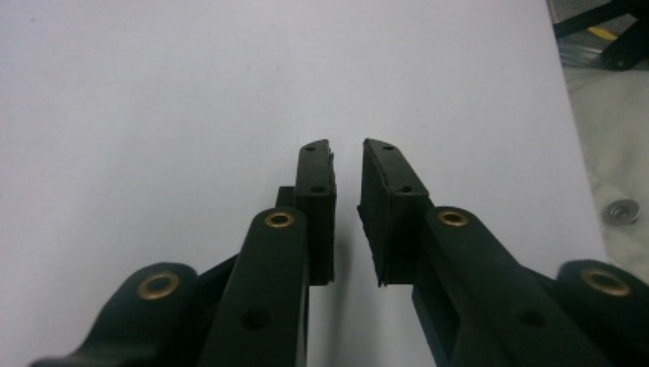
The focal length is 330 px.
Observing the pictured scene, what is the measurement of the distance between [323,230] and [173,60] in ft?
0.400

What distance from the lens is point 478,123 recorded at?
0.153 metres

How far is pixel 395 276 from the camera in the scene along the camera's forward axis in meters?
0.089

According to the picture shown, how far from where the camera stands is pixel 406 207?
8.1 centimetres

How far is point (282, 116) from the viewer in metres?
0.143

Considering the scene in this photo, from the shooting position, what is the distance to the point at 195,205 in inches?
4.80

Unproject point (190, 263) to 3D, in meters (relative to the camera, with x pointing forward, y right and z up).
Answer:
(0.112, -0.045, -0.027)

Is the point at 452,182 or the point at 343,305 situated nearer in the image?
the point at 343,305

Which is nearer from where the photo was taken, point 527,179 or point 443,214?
point 443,214

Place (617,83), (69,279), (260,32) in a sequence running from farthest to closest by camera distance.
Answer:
(617,83) > (260,32) > (69,279)

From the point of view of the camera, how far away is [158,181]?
125 millimetres

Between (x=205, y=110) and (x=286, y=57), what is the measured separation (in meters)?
0.048

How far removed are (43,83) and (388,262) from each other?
6.20 inches

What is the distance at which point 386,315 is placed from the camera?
11.1 centimetres

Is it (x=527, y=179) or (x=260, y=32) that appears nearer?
(x=527, y=179)

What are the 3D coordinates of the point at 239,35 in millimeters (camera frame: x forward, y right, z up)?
(163, -41, 73)

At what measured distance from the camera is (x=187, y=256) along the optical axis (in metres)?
0.114

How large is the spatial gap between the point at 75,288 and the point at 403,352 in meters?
0.108

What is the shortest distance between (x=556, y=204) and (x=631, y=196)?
4.41 inches

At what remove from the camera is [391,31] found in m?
0.175

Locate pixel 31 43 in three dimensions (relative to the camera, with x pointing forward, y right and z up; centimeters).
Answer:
(14.7, -13.0, 6.2)

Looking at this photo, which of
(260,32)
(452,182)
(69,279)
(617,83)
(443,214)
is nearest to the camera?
(443,214)

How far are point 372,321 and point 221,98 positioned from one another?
4.29 inches
